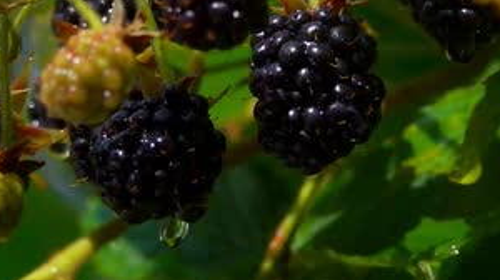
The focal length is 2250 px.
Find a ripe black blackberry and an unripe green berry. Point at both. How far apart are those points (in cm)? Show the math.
Ripe black blackberry: at (314, 87), depth ≈ 31.3 cm
Unripe green berry: at (89, 77), depth ≈ 28.6 cm
Offset in the image plane ≈ 3.0 cm
Depth offset = 31.3 - 28.6 = 2.7 cm
Straight-line distance = √(offset in the image plane² + depth offset²) = √(3.0² + 2.7²) = 4.0 cm
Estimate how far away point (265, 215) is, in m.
0.405
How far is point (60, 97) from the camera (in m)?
0.284
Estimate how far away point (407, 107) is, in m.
0.373
